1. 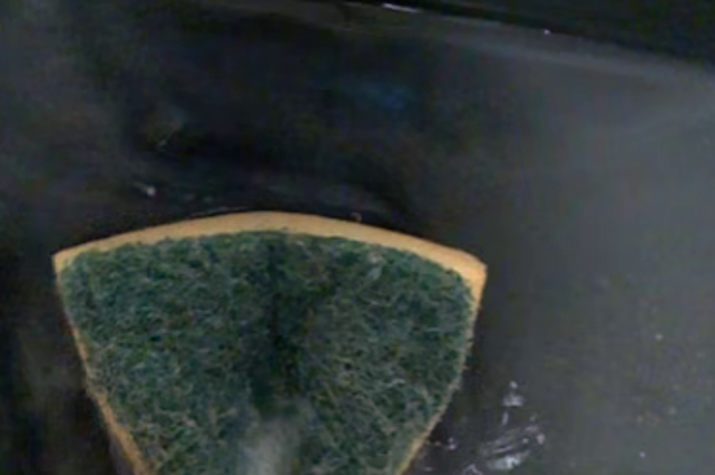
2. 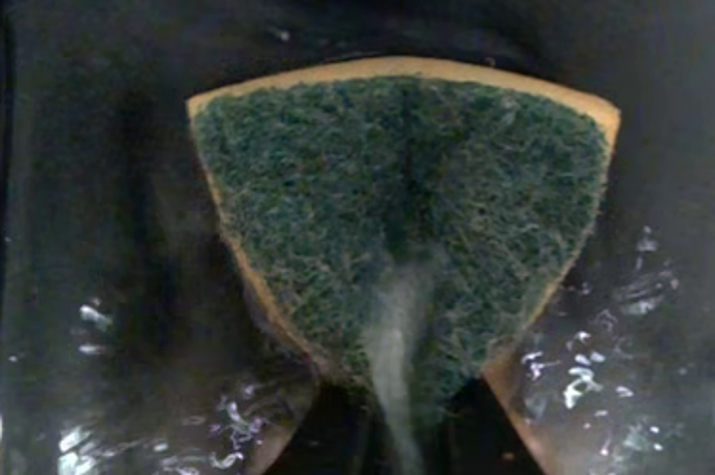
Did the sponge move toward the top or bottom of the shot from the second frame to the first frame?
bottom
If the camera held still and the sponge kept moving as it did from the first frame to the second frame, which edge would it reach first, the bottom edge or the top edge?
the top edge
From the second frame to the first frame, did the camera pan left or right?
right
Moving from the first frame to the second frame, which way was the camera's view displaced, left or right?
left
